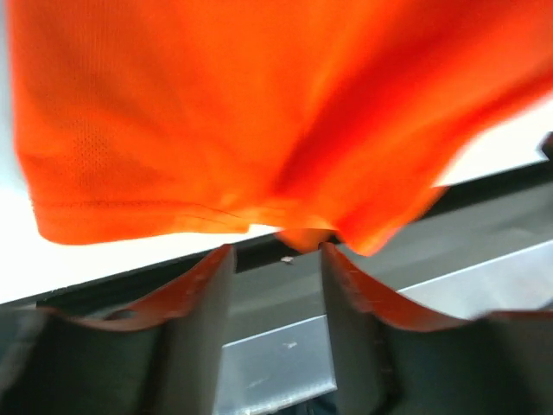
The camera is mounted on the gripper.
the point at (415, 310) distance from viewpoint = 3 in
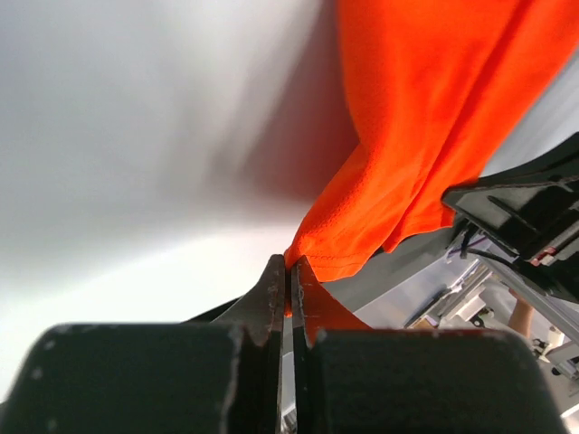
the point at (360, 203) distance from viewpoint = 6 in
